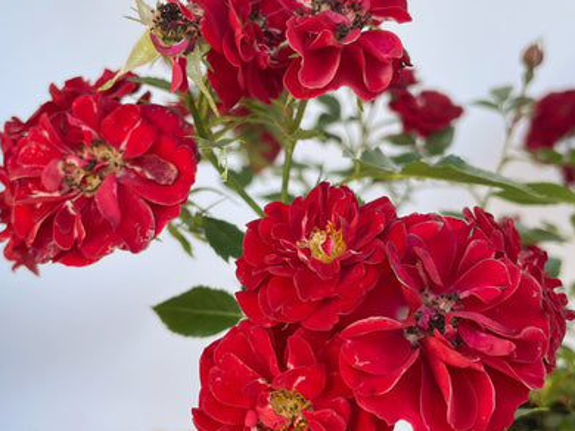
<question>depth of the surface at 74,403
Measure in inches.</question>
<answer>25</answer>
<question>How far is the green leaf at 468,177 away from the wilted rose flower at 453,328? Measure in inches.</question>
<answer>2</answer>
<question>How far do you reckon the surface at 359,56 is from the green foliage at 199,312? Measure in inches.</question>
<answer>4</answer>
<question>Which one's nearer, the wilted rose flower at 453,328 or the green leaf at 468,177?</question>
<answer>wilted rose flower</answer>
